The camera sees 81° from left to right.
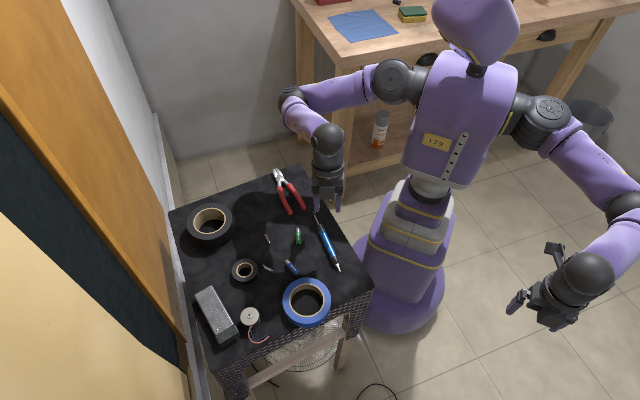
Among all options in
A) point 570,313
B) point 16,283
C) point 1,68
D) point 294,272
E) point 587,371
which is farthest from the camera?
point 587,371

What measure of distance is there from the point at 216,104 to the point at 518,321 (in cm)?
175.0

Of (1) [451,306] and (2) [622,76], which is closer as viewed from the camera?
(1) [451,306]

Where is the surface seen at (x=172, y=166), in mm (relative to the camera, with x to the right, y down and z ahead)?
(-742, -168, 1898)

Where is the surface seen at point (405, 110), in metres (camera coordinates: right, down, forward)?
(0.475, -0.497, 2.098)

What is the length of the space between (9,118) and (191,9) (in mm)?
1352

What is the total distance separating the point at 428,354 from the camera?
152.8 cm

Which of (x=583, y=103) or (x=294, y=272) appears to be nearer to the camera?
(x=294, y=272)

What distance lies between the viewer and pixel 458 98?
0.769 m

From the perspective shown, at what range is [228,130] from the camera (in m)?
2.101

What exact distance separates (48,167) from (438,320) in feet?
5.005

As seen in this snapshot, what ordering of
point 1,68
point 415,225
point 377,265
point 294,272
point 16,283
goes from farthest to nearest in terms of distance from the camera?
point 377,265
point 415,225
point 294,272
point 1,68
point 16,283

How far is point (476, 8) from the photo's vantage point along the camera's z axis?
587mm

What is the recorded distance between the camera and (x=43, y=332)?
37.0 cm

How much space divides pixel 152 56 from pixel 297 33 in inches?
25.59

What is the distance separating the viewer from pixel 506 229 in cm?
192.2

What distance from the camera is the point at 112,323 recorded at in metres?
0.555

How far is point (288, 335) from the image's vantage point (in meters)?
0.862

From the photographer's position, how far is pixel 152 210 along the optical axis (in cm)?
110.2

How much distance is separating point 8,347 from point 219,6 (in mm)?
1597

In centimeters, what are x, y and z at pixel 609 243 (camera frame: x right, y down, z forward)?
(45.1, 6.8, 58.9)

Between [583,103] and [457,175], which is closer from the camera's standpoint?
[457,175]

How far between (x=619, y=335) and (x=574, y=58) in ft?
4.229
